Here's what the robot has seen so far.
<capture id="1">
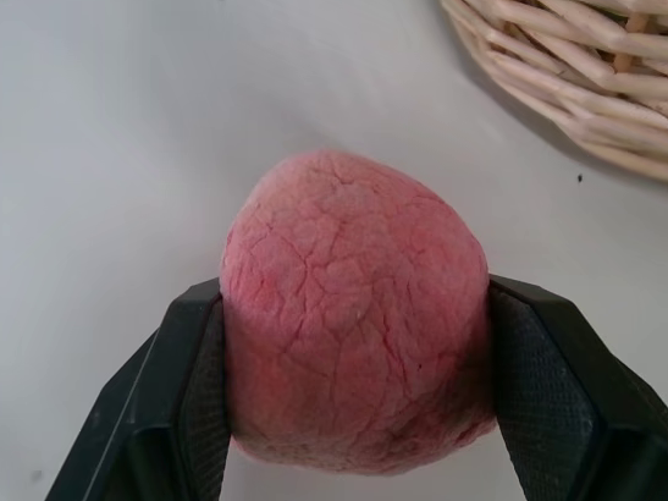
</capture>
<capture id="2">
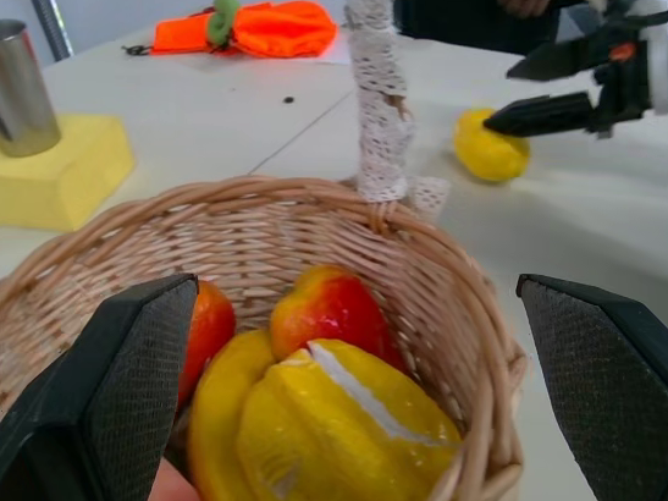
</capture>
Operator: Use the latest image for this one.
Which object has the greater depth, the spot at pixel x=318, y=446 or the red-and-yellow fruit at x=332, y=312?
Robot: The red-and-yellow fruit at x=332, y=312 is further.
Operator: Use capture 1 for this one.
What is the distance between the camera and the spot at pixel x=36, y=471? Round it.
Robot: Depth: 0.11 metres.
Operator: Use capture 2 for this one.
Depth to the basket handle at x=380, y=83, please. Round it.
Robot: I'd estimate 0.18 metres.
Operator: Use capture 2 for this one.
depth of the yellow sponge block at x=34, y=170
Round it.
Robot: Close to 0.34 metres.
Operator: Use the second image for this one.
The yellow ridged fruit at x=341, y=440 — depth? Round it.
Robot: 0.16 metres from the camera.
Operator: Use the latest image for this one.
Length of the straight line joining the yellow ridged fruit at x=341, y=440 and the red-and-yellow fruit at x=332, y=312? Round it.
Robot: Looks like 0.07 metres.
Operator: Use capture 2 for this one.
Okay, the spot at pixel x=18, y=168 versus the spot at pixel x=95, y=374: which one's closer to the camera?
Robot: It looks like the spot at pixel x=95, y=374 is nearer.
